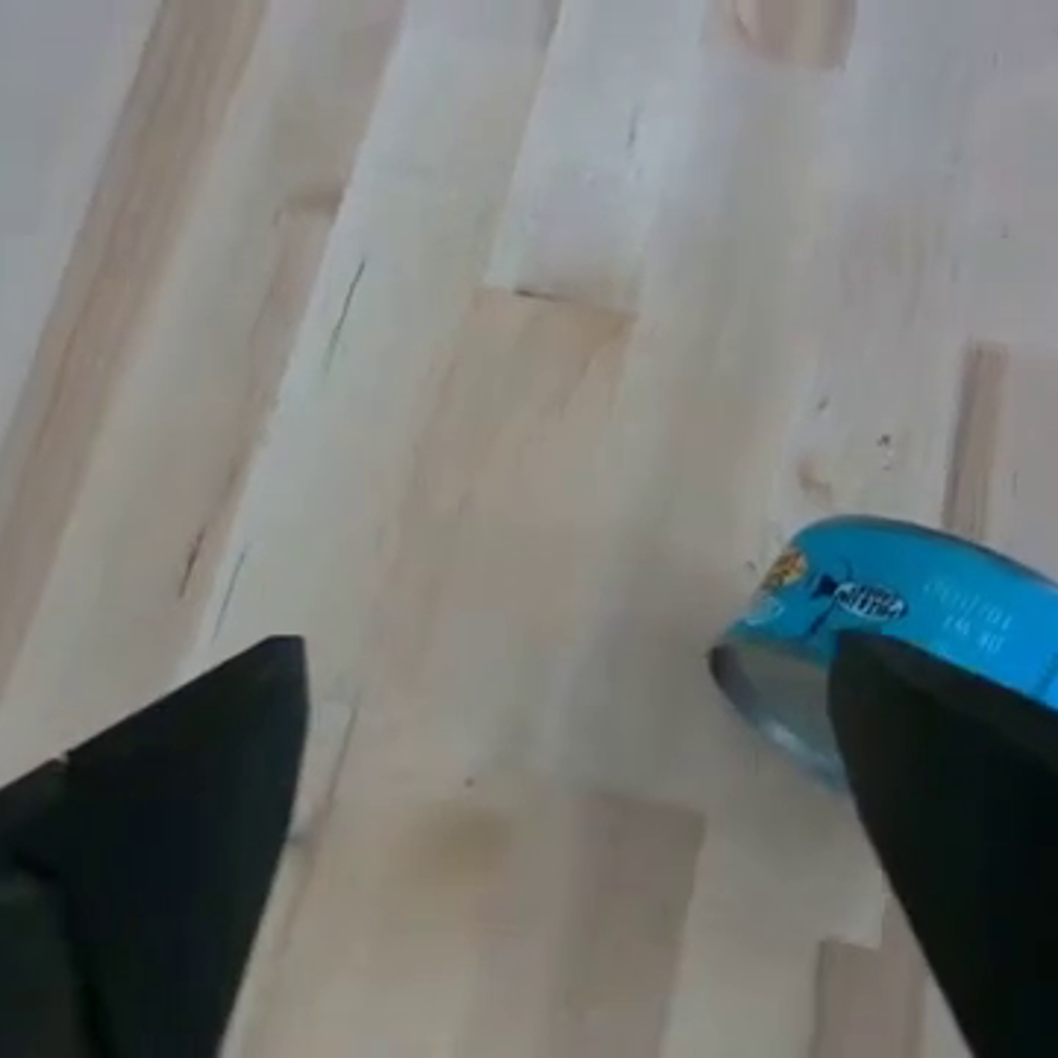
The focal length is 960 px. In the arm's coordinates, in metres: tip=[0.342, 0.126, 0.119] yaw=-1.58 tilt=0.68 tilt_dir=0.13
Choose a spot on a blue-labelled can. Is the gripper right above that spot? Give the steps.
Blue-labelled can: pixel (880, 574)
Going straight down, the gripper lands at: (602, 760)
Gap right in the picture ≈ 0.049 m
Gap up in the picture ≈ 0.026 m
Picture right, in the arm's axes = (cos(yaw), sin(yaw)) = (cos(-1.58), sin(-1.58)) = (-0.009, -1.000)
Picture up, in the arm's axes = (-sin(yaw), cos(yaw)) = (1.000, -0.009)
Move = gap right × picture right + gap up × picture up = 0.049 × (-0.009, -1.000) + 0.026 × (1.000, -0.009) = (0.026, -0.049) m
Target = tip + move = (0.342, 0.126) + (0.026, -0.049) = (0.368, 0.077) m
Length of the move = √(0.026² + (-0.049)²) = 0.055 m
Lined up (within 0.02 m)? 0.055 ≥ 0.02, so no
